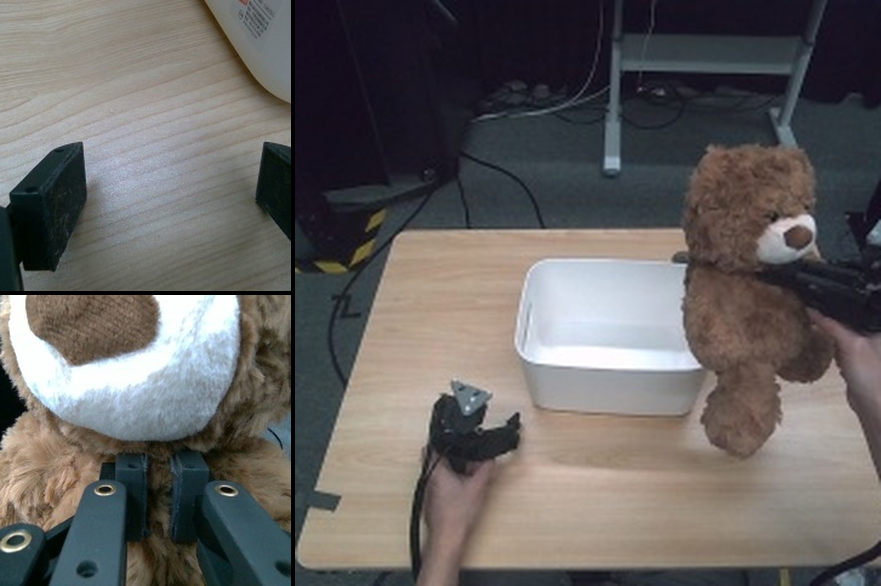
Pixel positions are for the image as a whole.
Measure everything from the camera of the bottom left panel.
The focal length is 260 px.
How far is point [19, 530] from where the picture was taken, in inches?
2.4 in
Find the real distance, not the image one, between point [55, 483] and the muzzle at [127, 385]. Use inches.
1.9 in
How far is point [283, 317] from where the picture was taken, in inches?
3.0 in
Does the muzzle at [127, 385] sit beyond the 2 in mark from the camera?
yes
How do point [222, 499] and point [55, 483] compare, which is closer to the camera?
point [222, 499]
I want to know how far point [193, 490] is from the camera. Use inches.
3.3 in
